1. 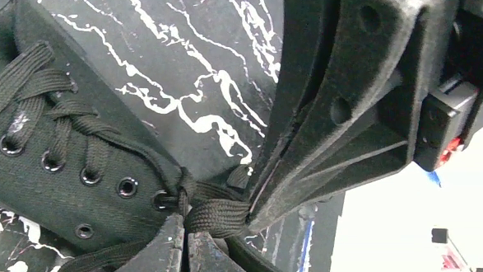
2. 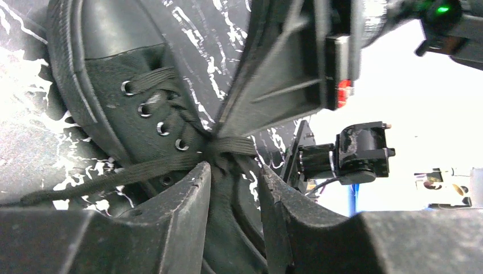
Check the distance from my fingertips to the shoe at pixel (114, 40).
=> About 101 mm
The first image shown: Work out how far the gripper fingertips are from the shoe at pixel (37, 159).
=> About 64 mm
